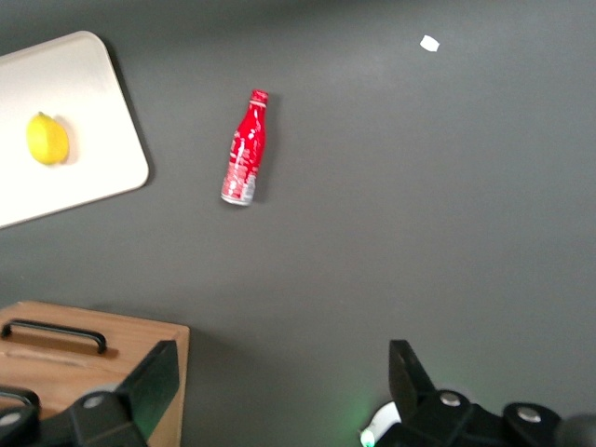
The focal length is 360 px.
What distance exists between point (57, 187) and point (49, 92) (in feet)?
0.537

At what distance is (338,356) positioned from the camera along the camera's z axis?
67.7 cm

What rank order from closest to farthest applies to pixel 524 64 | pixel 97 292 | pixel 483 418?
pixel 483 418 → pixel 524 64 → pixel 97 292

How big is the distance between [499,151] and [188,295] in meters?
0.606

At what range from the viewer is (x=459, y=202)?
0.619 m

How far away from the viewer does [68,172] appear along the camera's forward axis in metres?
0.633

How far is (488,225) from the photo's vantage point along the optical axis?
2.047 ft

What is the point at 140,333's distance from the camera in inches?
24.32

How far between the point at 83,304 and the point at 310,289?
1.424 feet

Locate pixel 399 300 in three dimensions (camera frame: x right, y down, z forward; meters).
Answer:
(0.178, 0.139, 0.654)

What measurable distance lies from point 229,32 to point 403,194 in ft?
1.305

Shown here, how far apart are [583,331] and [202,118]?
784 mm

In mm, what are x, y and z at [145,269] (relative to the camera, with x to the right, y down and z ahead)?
(-290, 84, 662)

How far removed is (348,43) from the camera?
581mm

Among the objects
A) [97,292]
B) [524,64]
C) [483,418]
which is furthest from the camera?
[97,292]

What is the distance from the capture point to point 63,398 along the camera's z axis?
0.454 meters

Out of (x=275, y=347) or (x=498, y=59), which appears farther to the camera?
(x=275, y=347)

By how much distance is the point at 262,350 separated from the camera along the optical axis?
681 millimetres

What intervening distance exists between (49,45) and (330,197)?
538 millimetres

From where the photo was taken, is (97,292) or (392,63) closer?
(392,63)

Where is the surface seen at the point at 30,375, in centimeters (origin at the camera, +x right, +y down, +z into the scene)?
(-36.8, 20.6, 48.2)

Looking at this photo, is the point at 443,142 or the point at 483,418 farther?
the point at 443,142

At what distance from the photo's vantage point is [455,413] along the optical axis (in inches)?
3.51
